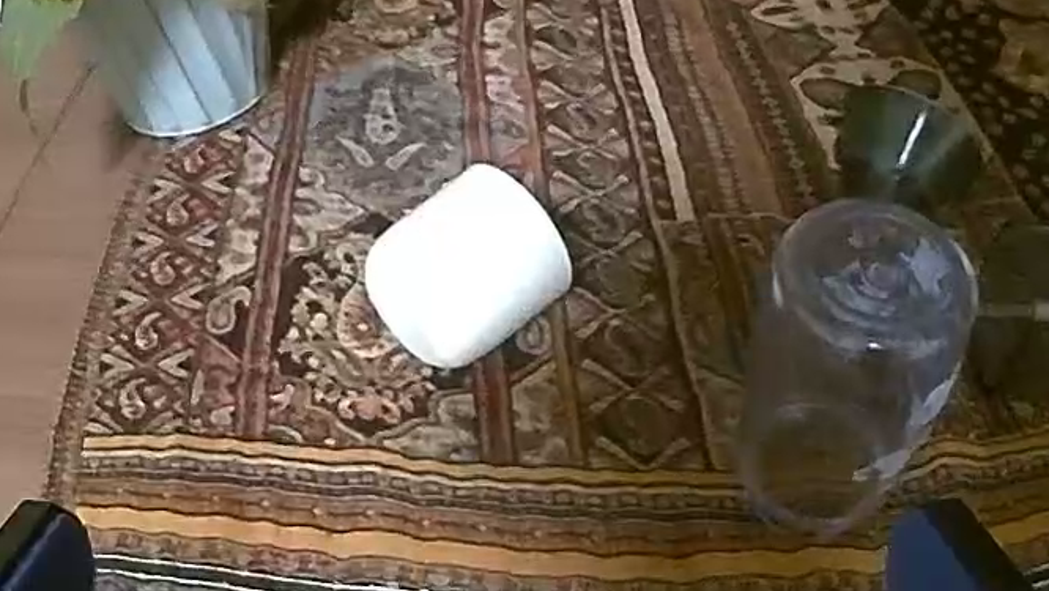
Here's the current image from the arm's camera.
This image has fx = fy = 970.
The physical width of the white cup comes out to 0.08 meters.
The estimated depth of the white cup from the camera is 0.38 meters.
